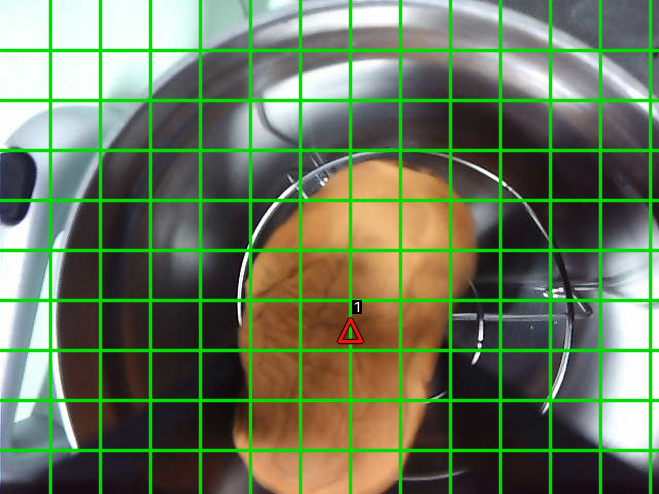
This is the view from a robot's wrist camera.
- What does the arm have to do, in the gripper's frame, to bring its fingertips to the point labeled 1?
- right: 0.2 centimeters, up: 2.0 centimeters, back: 2.0 centimeters
